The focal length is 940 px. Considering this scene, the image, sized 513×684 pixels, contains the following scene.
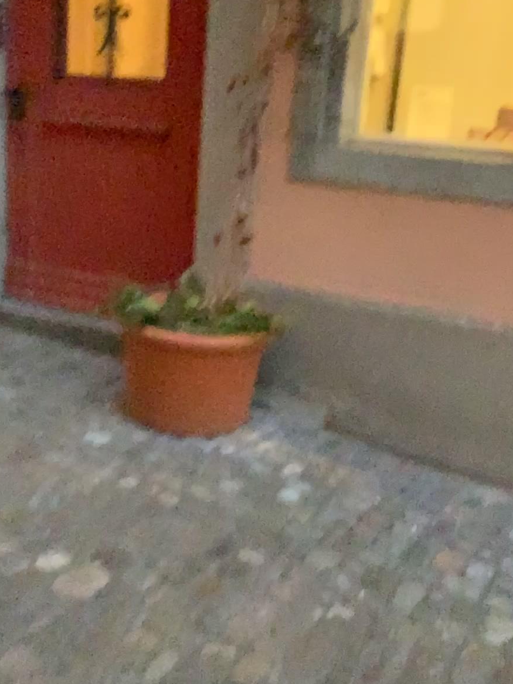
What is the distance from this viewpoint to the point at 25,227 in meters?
4.17

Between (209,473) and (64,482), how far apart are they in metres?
0.46

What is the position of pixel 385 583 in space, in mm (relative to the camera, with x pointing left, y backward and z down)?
(-331, -2367, 618)

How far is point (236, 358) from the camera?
307cm

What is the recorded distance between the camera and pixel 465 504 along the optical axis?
2891 millimetres

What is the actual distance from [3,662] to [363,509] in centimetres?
125

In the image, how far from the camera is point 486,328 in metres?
2.99

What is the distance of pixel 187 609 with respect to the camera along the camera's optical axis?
2.12 meters

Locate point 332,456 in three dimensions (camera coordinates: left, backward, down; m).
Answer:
(-0.26, -3.15, 0.39)

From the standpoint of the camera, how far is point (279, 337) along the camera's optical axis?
3.37 metres

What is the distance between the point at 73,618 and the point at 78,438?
102cm

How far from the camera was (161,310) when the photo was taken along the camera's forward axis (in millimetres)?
3280

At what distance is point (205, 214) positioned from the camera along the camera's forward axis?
135 inches

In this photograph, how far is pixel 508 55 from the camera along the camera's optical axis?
3677 millimetres

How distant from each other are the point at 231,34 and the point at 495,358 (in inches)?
56.6

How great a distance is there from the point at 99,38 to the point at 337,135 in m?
2.17

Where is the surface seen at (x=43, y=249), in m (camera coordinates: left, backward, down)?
(0.93, -4.14, -0.40)
